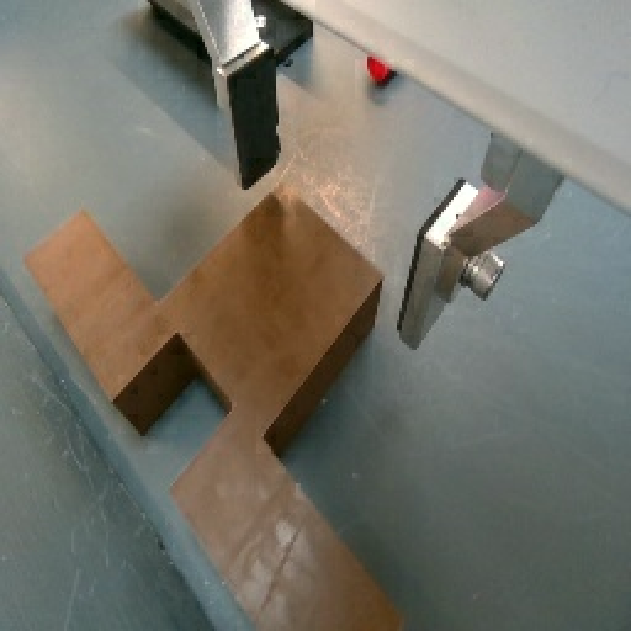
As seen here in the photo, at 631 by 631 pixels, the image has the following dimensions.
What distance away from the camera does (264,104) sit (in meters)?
0.156

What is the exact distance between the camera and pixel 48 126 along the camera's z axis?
0.245 m

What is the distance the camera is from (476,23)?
0.063 meters

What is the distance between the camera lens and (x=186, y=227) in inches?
8.23

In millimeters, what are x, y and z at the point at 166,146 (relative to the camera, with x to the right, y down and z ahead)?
(-87, -78, 235)

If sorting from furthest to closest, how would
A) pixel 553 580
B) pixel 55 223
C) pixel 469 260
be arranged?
pixel 55 223, pixel 553 580, pixel 469 260

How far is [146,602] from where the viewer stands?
0.124 m

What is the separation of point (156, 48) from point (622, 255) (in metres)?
0.310

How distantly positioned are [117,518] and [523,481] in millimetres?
157

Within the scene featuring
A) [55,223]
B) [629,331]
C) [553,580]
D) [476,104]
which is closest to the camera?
[476,104]

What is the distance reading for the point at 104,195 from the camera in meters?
0.220

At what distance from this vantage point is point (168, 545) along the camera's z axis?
0.147 m

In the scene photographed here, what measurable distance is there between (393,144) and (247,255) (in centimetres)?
12.0

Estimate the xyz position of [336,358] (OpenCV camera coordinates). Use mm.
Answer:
(12, 13, 160)

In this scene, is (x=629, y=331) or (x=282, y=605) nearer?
(x=282, y=605)

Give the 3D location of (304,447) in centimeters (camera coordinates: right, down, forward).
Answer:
(-0.2, 4.2, 16.1)

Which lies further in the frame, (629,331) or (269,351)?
(629,331)

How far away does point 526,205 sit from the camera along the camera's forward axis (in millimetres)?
92

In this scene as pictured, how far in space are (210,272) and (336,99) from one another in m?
0.142

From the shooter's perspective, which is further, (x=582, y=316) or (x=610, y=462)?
(x=582, y=316)

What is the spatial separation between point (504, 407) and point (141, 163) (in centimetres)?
21.9

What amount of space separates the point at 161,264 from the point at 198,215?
3.0cm

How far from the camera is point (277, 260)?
0.162 metres
